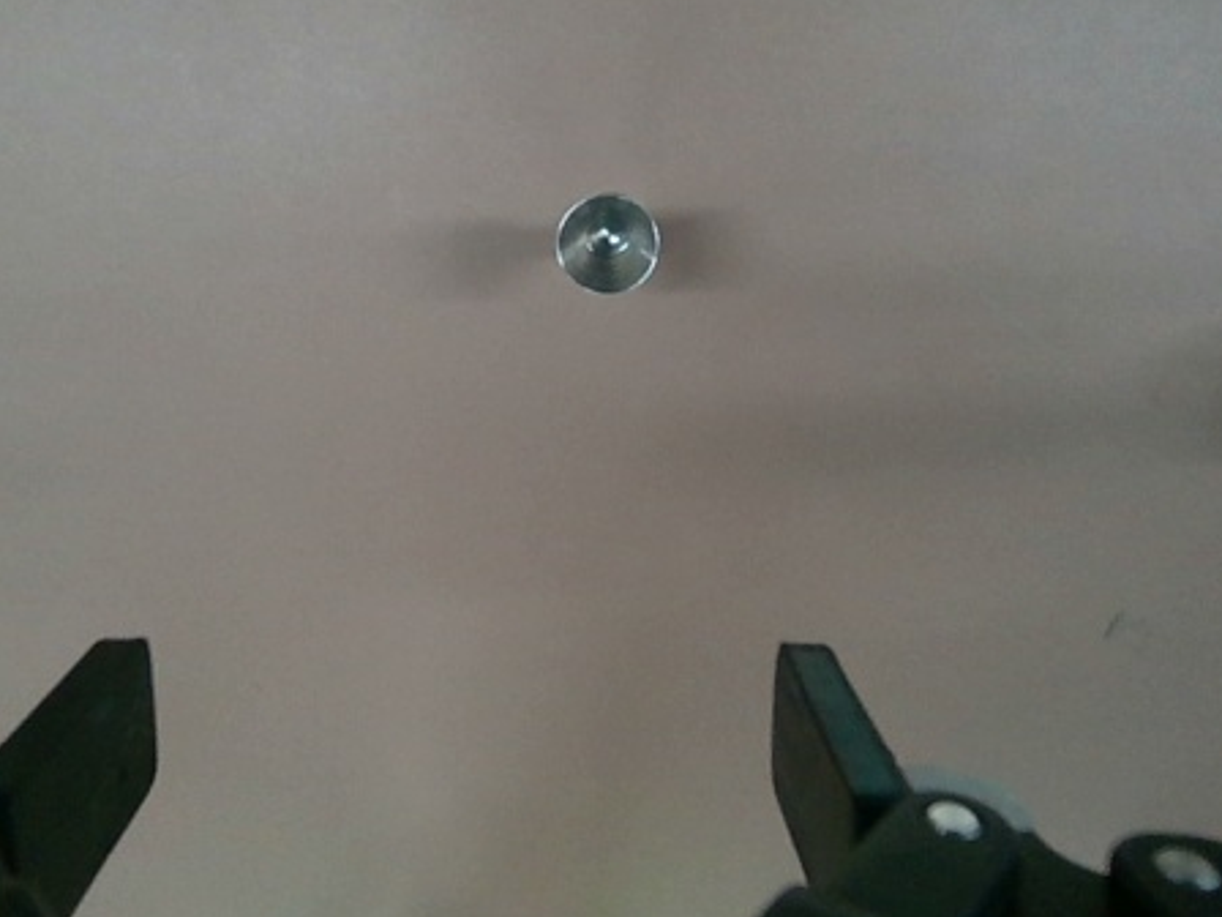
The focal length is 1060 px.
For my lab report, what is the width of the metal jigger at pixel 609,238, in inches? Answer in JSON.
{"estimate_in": 2.2}
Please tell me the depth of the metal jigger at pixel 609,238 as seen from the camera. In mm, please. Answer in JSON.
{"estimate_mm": 596}
